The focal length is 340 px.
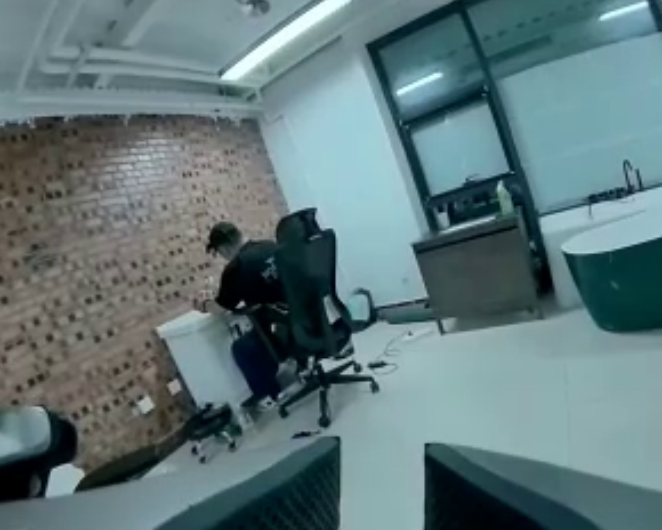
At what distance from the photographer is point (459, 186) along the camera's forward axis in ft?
9.863

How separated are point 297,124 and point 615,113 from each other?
9.559ft

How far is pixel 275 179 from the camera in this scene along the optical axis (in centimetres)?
366.4

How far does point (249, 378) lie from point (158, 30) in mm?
2538

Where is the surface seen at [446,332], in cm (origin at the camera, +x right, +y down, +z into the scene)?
(87.7, 52.2, 251.1)

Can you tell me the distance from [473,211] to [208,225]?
236.9 cm

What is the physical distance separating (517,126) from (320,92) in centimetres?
183.6

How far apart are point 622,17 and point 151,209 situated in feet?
13.286

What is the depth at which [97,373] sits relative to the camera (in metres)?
1.948

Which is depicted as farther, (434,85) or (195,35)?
(434,85)

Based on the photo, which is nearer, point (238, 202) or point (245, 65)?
point (245, 65)

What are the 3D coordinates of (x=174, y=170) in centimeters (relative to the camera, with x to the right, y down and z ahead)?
(-128.7, -76.7, 271.4)

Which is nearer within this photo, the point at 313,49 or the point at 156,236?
the point at 156,236

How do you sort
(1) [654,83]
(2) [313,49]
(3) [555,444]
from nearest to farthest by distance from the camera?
(3) [555,444] < (1) [654,83] < (2) [313,49]

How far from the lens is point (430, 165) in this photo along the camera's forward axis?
3.106 meters

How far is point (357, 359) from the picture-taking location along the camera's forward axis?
2.638m

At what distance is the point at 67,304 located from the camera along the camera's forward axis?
6.251 feet

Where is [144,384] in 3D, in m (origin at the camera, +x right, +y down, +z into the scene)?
(-1.274, 0.795, 2.172)

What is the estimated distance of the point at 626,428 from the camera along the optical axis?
90.3 centimetres

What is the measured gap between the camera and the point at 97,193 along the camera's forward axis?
2185 millimetres

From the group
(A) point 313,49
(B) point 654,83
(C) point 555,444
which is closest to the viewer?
(C) point 555,444

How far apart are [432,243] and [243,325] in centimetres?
144.7

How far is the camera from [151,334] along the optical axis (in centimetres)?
230.5
